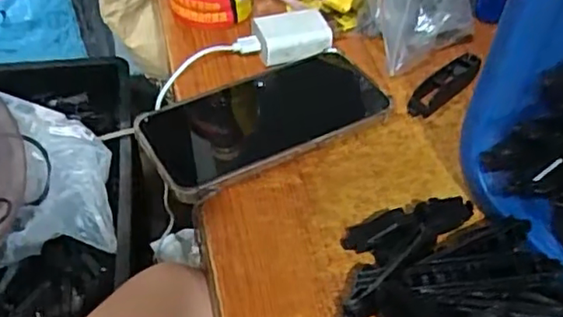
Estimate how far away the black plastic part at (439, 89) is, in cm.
45.4
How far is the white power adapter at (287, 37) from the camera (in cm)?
47.9
